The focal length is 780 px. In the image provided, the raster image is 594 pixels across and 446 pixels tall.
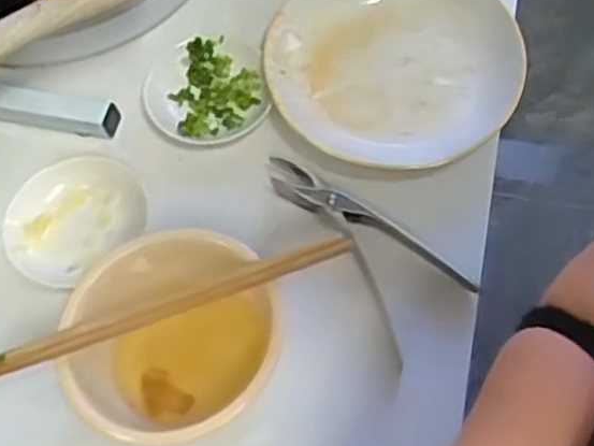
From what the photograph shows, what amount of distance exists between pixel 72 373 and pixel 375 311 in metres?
0.186

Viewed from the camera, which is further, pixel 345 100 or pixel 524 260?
pixel 524 260

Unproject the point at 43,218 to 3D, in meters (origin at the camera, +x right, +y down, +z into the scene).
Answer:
(-0.177, -0.004, 0.596)

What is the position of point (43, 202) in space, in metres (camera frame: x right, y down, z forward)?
(-0.176, -0.015, 0.594)

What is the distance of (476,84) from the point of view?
0.593m

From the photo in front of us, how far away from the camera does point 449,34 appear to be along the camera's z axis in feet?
2.047

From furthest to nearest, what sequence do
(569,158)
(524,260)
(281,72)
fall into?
(569,158) → (524,260) → (281,72)

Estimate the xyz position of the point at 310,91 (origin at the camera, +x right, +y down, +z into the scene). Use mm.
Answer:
(12, -103, 618)

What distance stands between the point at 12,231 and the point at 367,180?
245mm

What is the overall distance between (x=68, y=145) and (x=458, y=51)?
1.015ft

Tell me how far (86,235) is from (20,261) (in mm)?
47

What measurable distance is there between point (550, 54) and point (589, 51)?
3.51 inches

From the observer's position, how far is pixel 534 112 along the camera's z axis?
1.535 meters

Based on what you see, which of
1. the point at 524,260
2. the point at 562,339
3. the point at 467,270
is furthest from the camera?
the point at 524,260

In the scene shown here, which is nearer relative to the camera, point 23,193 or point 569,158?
point 23,193

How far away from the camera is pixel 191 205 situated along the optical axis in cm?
60.3

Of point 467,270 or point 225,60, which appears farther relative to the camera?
point 225,60

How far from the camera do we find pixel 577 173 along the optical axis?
148.0cm

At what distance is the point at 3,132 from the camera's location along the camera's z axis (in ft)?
2.090

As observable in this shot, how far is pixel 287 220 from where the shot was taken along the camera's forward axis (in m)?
0.584

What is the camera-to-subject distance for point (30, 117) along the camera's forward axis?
619 mm

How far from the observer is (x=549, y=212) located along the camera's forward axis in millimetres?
1382

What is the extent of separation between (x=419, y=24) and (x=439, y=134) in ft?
0.368
